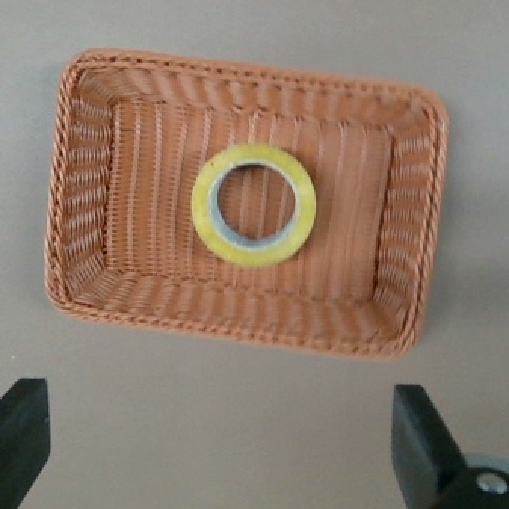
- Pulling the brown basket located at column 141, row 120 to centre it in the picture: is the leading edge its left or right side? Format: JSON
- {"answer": "right"}
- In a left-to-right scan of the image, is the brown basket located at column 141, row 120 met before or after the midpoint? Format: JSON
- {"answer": "before"}
